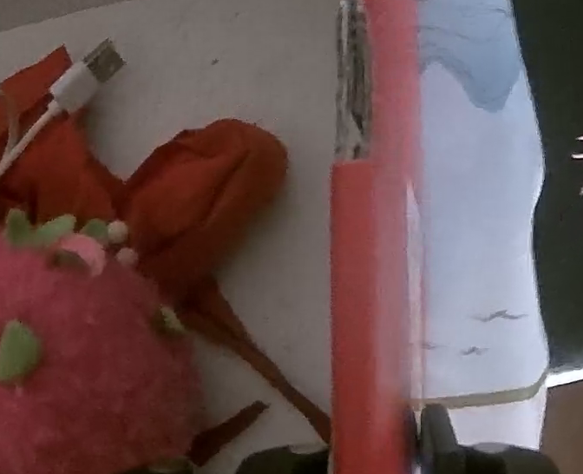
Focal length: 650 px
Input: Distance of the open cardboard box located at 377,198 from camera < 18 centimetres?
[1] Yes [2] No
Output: [1]
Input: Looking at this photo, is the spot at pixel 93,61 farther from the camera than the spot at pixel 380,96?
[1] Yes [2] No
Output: [1]
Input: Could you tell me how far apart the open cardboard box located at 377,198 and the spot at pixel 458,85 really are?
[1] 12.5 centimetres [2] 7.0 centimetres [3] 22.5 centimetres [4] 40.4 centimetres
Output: [1]
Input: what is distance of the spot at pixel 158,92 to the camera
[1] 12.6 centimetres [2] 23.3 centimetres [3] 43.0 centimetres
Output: [2]
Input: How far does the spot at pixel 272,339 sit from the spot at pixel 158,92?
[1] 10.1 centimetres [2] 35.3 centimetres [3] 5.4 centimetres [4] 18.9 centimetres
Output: [1]
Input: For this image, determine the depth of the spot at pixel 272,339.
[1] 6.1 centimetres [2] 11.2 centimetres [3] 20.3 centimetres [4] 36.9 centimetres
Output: [3]
